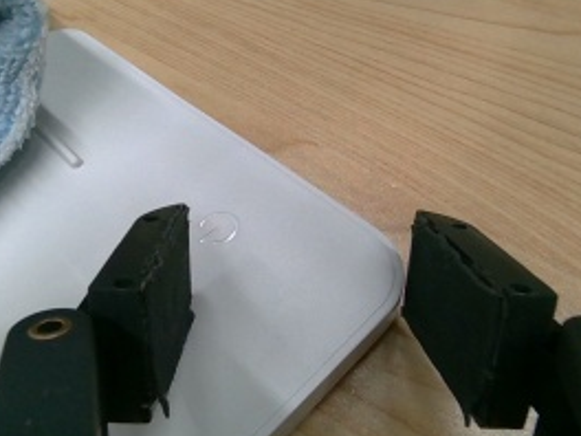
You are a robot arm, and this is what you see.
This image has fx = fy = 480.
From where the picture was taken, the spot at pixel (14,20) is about 0.137 m away.
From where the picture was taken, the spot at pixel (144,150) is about 0.136 m away.
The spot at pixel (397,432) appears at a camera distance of 0.100 m.
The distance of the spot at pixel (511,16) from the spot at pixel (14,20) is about 0.167 m.
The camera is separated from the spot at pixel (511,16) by 0.179 m.
